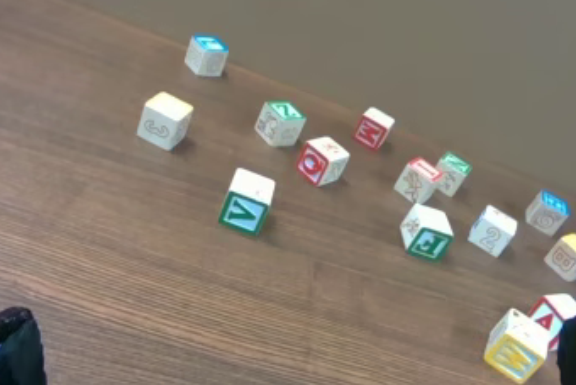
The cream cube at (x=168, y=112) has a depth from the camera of 423 mm.
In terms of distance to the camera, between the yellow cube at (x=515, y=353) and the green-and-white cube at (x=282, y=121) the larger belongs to the green-and-white cube.
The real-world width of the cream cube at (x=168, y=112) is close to 36 mm.
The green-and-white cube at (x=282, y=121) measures 42 mm across.
